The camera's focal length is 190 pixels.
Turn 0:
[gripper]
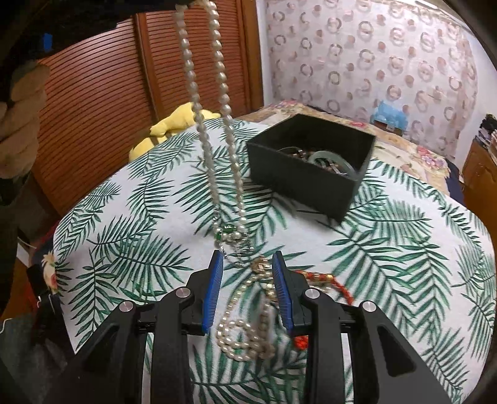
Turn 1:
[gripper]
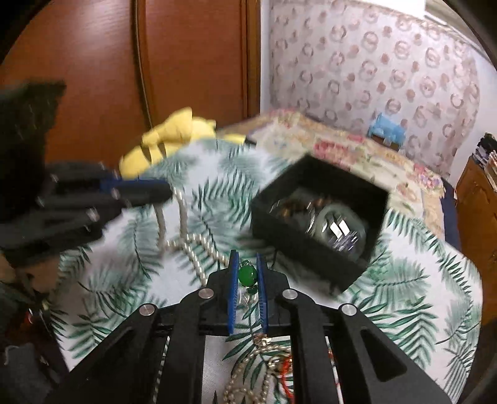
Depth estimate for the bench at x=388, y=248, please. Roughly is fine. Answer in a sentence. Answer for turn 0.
The camera's distance to the bench at x=388, y=248 comes out to 6 inches.

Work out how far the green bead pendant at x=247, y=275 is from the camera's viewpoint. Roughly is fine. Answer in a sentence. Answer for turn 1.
From the look of it, the green bead pendant at x=247, y=275 is 4 inches from the camera.

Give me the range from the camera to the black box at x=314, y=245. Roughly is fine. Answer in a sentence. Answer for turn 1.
Along the camera's viewing axis, the black box at x=314, y=245 is 6 inches out.

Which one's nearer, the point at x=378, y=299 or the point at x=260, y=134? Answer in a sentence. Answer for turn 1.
Of the point at x=378, y=299 and the point at x=260, y=134, the camera is closer to the point at x=378, y=299.

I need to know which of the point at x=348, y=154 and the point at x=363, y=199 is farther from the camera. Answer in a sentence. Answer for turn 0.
Of the point at x=348, y=154 and the point at x=363, y=199, the one farther from the camera is the point at x=348, y=154.

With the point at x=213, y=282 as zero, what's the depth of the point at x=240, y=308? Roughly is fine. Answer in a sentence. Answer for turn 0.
The point at x=240, y=308 is farther from the camera than the point at x=213, y=282 by 2 inches.

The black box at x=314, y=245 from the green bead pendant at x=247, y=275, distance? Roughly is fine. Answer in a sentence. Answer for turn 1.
As the crow flies, the black box at x=314, y=245 to the green bead pendant at x=247, y=275 is 3 inches.

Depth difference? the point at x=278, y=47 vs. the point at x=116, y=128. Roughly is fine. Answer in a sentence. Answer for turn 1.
The point at x=278, y=47 sits deeper in the scene than the point at x=116, y=128, by 34 inches.

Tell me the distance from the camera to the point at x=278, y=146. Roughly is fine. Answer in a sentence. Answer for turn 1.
From the lens, the point at x=278, y=146 is about 39 inches away.

